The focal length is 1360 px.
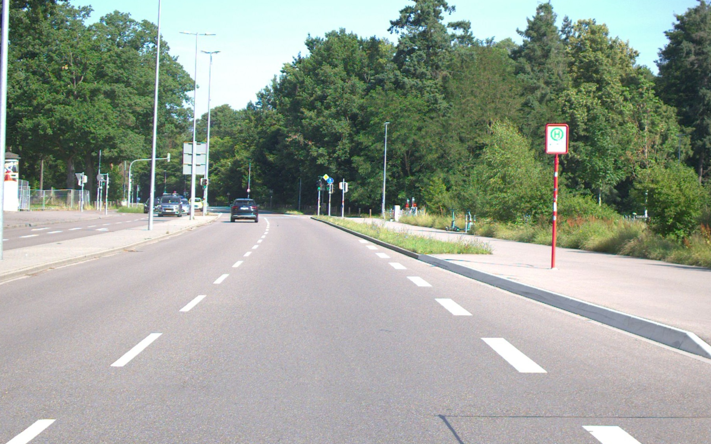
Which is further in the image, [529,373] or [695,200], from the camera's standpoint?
[695,200]

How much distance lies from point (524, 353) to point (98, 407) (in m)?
5.40

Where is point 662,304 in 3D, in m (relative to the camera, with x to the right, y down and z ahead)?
(4.34, 1.16, 19.22)

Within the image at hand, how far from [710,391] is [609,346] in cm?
341

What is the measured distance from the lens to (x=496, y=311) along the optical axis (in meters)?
19.1

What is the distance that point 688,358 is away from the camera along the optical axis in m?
13.9

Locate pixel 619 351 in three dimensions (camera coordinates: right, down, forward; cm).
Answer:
(279, 136, 1434)

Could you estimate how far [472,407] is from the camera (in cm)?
1019

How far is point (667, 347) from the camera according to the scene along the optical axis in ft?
48.6

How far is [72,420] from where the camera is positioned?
30.9ft

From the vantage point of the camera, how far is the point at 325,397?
34.9 feet

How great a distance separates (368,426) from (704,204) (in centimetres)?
3239

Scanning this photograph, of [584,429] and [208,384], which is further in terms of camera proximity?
[208,384]

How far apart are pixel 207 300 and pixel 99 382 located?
8.88m

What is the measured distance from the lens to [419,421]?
963 cm

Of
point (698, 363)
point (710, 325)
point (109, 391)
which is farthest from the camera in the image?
point (710, 325)

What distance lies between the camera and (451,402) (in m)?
10.5

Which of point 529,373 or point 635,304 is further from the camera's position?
point 635,304

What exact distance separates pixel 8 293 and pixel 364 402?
12.2 metres

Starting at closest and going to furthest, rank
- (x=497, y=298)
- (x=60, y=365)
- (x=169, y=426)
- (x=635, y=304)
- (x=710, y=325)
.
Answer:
(x=169, y=426), (x=60, y=365), (x=710, y=325), (x=635, y=304), (x=497, y=298)

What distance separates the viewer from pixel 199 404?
10.2 m

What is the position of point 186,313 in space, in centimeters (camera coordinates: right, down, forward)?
(-223, 120, 1793)

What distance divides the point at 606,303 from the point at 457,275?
907 centimetres
